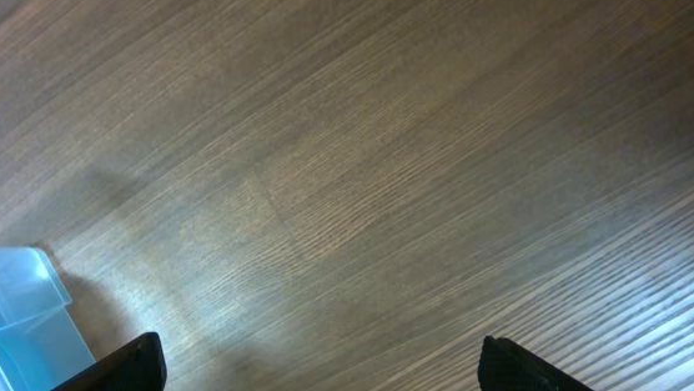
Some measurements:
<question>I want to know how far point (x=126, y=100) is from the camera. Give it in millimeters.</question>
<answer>385 mm</answer>
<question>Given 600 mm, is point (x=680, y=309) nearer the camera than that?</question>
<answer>yes</answer>
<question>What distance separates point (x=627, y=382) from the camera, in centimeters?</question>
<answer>33.0 cm</answer>
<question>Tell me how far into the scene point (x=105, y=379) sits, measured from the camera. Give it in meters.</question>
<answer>0.067 m</answer>
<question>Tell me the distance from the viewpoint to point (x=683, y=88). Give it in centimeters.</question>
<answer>32.9 cm</answer>
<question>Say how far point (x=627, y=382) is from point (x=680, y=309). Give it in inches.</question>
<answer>2.8 in</answer>
